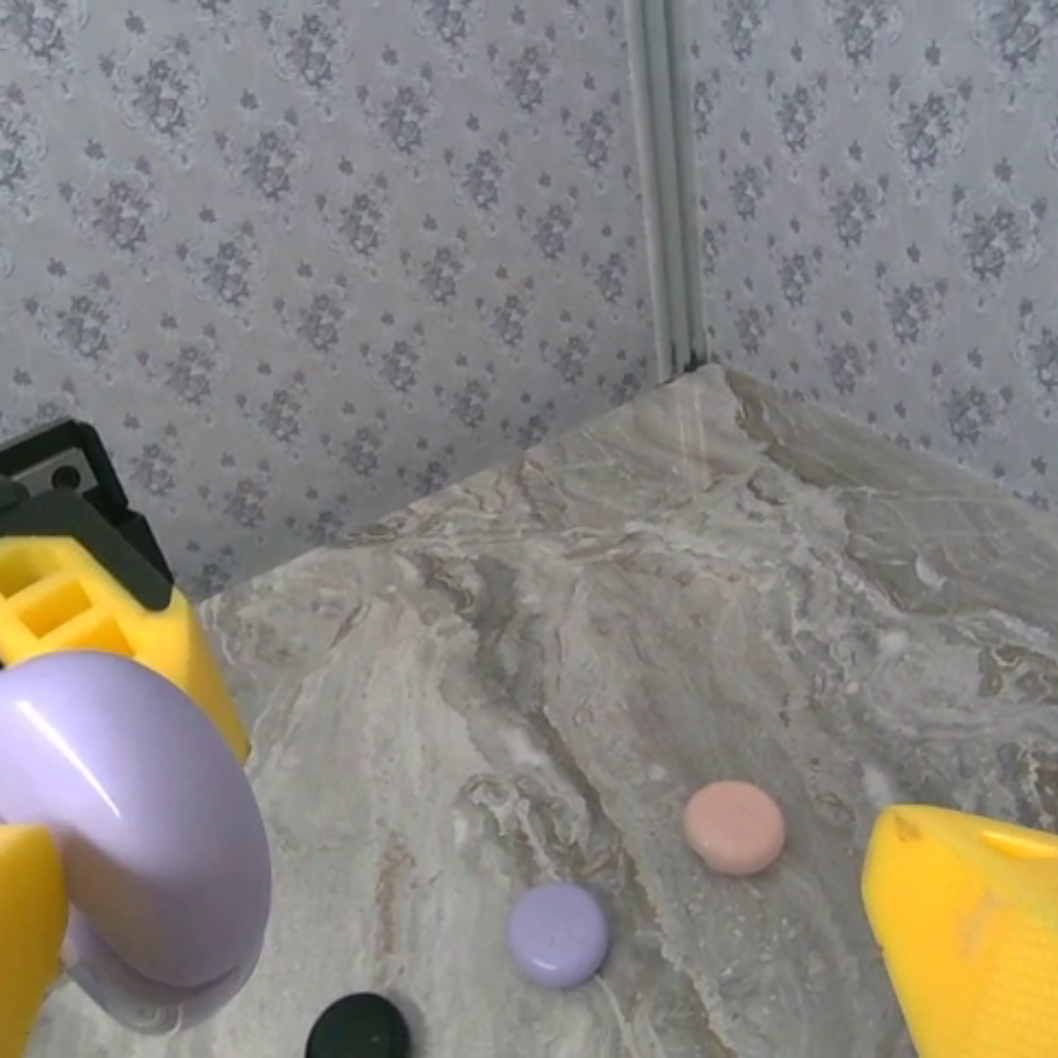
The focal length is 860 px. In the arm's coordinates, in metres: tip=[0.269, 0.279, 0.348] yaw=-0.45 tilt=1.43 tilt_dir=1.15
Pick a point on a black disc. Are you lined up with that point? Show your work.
Black disc: pixel (360, 1026)
Where the gripper would land if lowered vertically: below the picture
Error right in the picture ~ -0.110 m
Error up in the picture ~ 0.146 m
Picture right, in the arm's axes = (cos(yaw), sin(yaw)) = (cos(-0.45), sin(-0.45)) = (0.900, -0.435)
Picture up, in the arm's axes = (-sin(yaw), cos(yaw)) = (0.435, 0.900)
Move = error right * picture right + error up * picture up = -0.110 * (0.900, -0.435) + 0.146 * (0.435, 0.900) = (-0.035, 0.179) m
Target = tip + move = (0.269, 0.279) + (-0.035, 0.179) = (0.234, 0.458) m
Distance to move = sqrt((-0.035)**2 + 0.179**2) = 0.182 m
Lined up (within 0.02 m)? 0.182 >= 0.02, so no
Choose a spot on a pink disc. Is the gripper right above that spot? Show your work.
Pink disc: pixel (732, 825)
Where the gripper would land if lowered vertically: below the picture
Error right in the picture ~ 0.079 m
Error up in the picture ~ 0.219 m
Picture right, in the arm's axes = (cos(yaw), sin(yaw)) = (cos(-0.45), sin(-0.45)) = (0.900, -0.435)
Picture up, in the arm's axes = (-sin(yaw), cos(yaw)) = (0.435, 0.900)
Move = error right * picture right + error up * picture up = 0.079 * (0.900, -0.435) + 0.219 * (0.435, 0.900) = (0.166, 0.163) m
Target = tip + move = (0.269, 0.279) + (0.166, 0.163) = (0.435, 0.442) m
Distance to move = sqrt(0.166**2 + 0.163**2) = 0.233 m
Lined up (within 0.02 m)? 0.233 >= 0.02, so no
